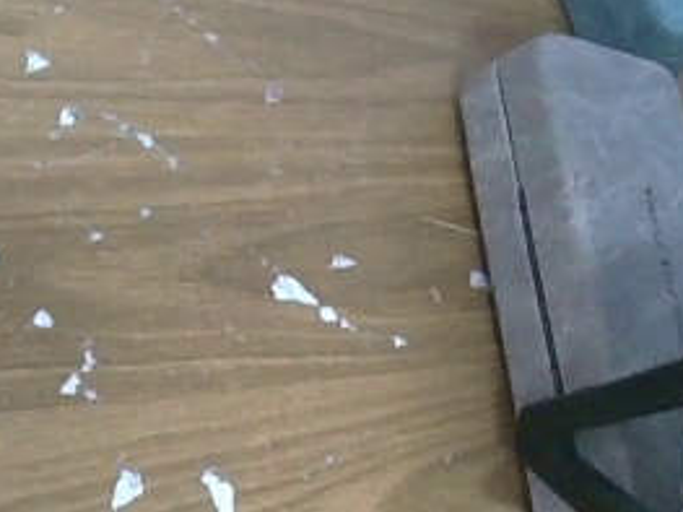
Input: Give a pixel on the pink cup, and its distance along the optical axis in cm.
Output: I don't see a pink cup.
Input: Point to the case.
Output: [588, 243]
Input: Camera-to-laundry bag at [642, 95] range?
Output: The camera can't see the laundry bag from here.
Input: distance from pixel [235, 427] to pixel [86, 284]?
Output: About 4.9 cm apart.
